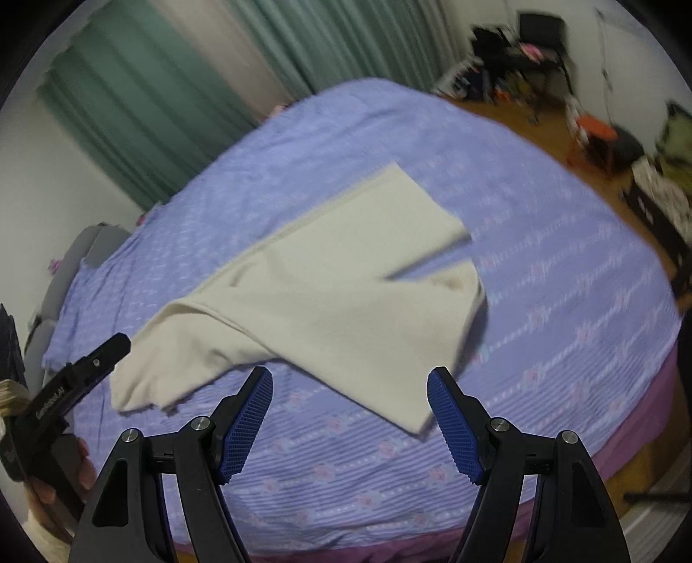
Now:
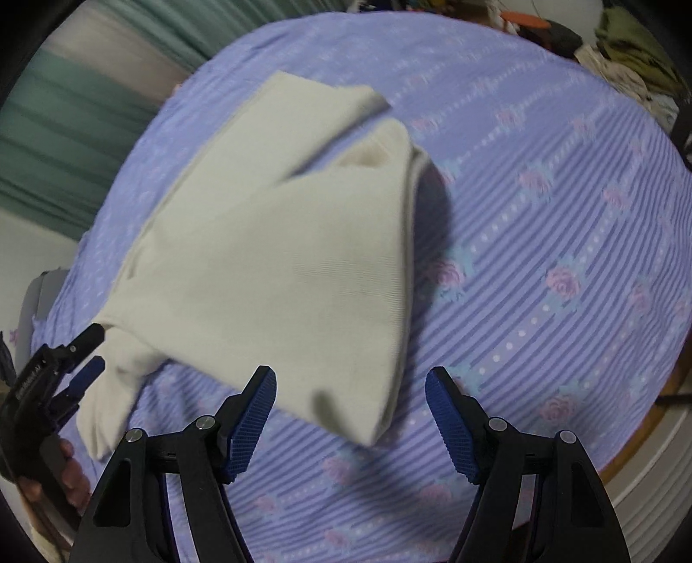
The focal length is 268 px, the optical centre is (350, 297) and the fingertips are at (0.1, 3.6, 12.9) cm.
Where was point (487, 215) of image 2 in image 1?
[504, 332]
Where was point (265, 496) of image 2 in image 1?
[323, 465]
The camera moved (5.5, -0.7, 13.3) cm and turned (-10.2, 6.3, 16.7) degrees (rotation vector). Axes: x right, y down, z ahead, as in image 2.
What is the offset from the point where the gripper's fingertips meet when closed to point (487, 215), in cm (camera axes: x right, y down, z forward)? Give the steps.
Match in image 1: (504, 332)
Lens distortion: too large to triangulate
Depth by eye ≈ 13.4 cm
Right of the camera ≈ 7.9 cm
Down from the camera ≈ -4.7 cm
Offset = (right, down, depth) - fingertips = (7.9, -4.7, 13.4) - (0.1, 3.6, 12.9) = (7.8, -8.3, 0.5) cm
Would closing now pinch that exact spot? no
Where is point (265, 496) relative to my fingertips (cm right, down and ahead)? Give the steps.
Match in image 1: (323, 465)
Lens distortion: too large to triangulate
Depth by eye ≈ 15.4 cm
Right of the camera ≈ -6.4 cm
Down from the camera ≈ 14.9 cm
Offset = (right, down, depth) - fingertips = (-6.4, 14.9, 15.4) - (0.1, 3.6, 12.9) = (-6.5, 11.3, 2.5) cm
Would closing now pinch that exact spot? no
